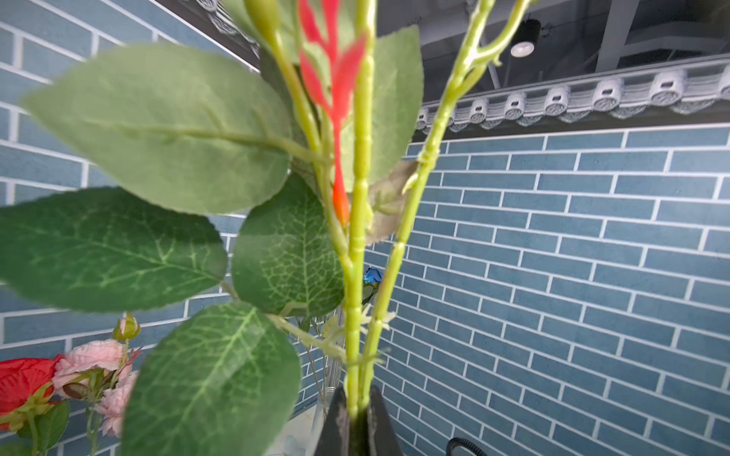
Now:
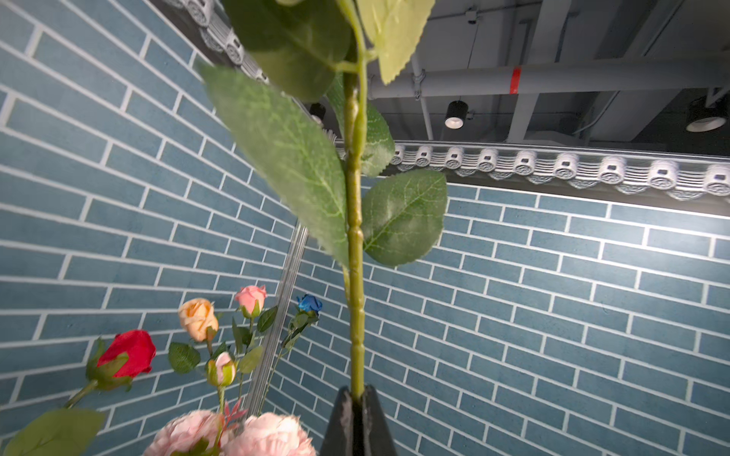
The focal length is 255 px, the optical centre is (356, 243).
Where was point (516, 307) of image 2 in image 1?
[596, 264]
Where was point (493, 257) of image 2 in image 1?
[566, 211]
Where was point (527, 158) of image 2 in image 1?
[610, 88]
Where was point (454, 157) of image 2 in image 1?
[515, 106]
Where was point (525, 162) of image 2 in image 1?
[607, 94]
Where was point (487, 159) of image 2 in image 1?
[556, 99]
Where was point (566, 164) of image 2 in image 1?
[667, 85]
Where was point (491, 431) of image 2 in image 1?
[567, 390]
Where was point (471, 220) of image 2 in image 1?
[538, 174]
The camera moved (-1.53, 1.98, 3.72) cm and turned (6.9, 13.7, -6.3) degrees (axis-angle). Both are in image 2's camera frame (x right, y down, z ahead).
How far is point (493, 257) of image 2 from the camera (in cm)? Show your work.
In image 1: (566, 211)
Lens distortion: small
Corrected for the turn = (566, 211) rotated by (-6.9, -13.7, 6.3) degrees = (479, 261)
Disparity in x = 479 - 493 = -14 px
Pixels from centre = 479 - 356 = 123 px
Depth = (focal length * move right - pixels from centre * move ahead) / disparity = (255 * (-1.53) - 123 * 3.72) / (-14) = (-390.15 - 457.56) / (-14) = -847.71 / (-14) = 60.6 cm
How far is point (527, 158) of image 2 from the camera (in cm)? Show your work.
In image 1: (610, 88)
Lens distortion: small, but non-square pixels can throw off triangulation
Depth: about 60.2 cm
